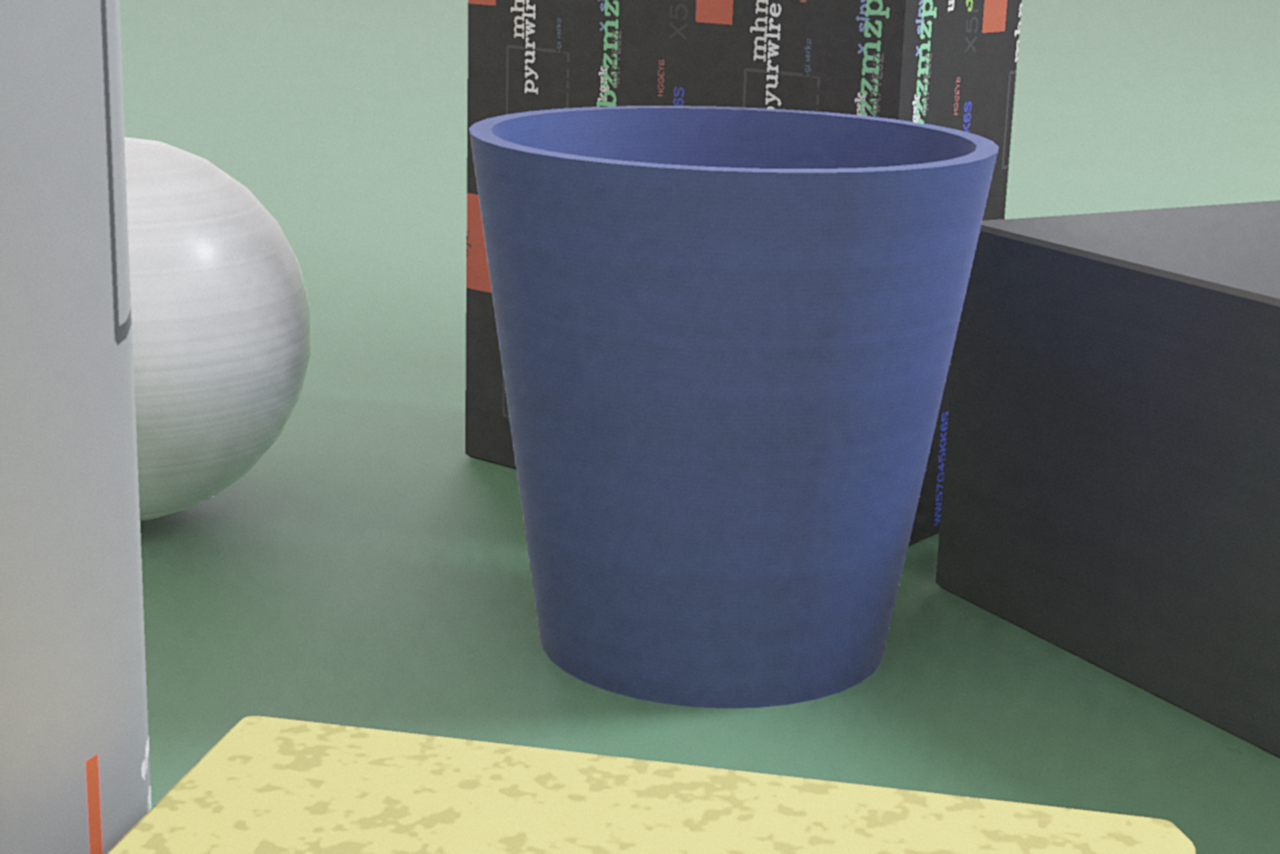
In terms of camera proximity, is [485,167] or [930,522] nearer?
[485,167]

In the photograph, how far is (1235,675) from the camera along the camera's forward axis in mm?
269

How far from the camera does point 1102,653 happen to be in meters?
0.292

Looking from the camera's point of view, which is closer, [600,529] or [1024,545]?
[600,529]

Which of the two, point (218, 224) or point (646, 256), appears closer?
point (646, 256)

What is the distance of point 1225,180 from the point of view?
82.0 centimetres

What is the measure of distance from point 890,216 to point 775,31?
84mm

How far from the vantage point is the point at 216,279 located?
0.319 m

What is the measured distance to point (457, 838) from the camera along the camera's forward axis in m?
0.176

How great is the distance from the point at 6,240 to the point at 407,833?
62mm

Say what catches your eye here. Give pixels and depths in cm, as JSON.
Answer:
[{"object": "cup", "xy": [723, 381], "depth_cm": 25.5}]

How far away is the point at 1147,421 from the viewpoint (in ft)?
0.913

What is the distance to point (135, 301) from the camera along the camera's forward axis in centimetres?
31.1

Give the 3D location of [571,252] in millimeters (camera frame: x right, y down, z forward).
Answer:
(-9, -23, 256)

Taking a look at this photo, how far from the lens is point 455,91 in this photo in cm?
107.6

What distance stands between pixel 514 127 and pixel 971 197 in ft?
0.232

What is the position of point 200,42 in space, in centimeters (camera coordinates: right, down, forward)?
(-30.0, -26.2, 134.0)

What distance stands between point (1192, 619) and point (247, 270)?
15.9cm
